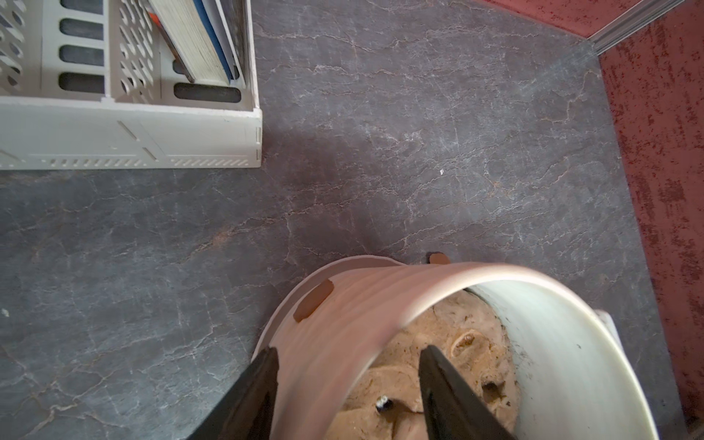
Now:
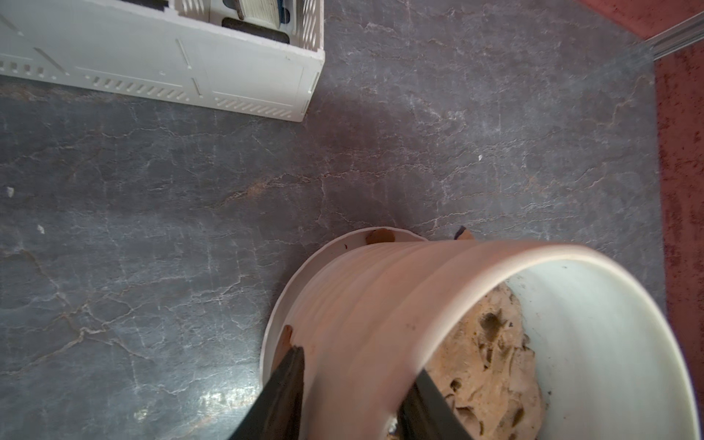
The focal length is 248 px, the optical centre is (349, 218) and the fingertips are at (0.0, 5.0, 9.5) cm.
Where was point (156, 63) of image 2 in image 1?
[105, 141]
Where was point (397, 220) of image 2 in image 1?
[366, 246]
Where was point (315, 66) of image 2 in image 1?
[254, 123]
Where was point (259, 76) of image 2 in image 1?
[205, 137]
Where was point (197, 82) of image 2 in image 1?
[150, 150]
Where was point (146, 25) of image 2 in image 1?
[86, 115]
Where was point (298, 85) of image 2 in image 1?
[245, 139]
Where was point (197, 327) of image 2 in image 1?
[172, 385]
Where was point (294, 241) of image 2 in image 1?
[264, 282]
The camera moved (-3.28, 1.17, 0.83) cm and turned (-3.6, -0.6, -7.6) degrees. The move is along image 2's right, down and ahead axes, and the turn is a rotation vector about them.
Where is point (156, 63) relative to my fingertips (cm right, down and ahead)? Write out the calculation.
Same point in image 1: (105, 141)
Lens distortion: small
Corrected for the turn = (105, 141) rotated by (3.6, 0.6, 7.6) degrees = (117, 92)
Shift in x = 117 - 156 = -39 px
Pixels from centre = 117 - 349 = -232 px
Depth = (focal length * move right - pixels from centre * move ahead) / shift = (248 * (-3.28) - (-232) * 0.83) / (-39) = (-813.44 - (-192.56)) / (-39) = -620.88 / (-39) = 15.9 cm
Right of the camera ≈ -12.5 cm
Down from the camera ≈ -9.4 cm
Offset = (right, down, depth) - fingertips = (-12.5, -9.4, 15.9) - (0.0, 5.0, 9.5) = (-12.5, -14.4, 6.4) cm
Would closing now pinch that exact spot? no
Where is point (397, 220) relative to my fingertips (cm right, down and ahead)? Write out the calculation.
Same point in image 1: (366, 246)
Lens distortion: small
Corrected for the turn = (366, 246) rotated by (3.6, 0.6, 7.6) degrees = (366, 233)
Shift in x = 366 - 397 = -31 px
Pixels from centre = 366 - 349 = 17 px
Depth = (focal length * move right - pixels from centre * move ahead) / shift = (248 * (-3.28) - 17 * 0.83) / (-31) = (-813.44 - 14.11) / (-31) = -827.55 / (-31) = 26.7 cm
Right of the camera = (x - centre x) * depth / focal length = (397 - 349) * 26.7 / 248 = 5.2 cm
Down from the camera = (y - centre y) * depth / focal length = (220 - 218) * 26.7 / 248 = 0.2 cm
Offset = (right, down, depth) - fingertips = (5.2, 0.2, 26.7) - (0.0, 5.0, 9.5) = (5.2, -4.8, 17.2) cm
Would closing now pinch that exact spot? no
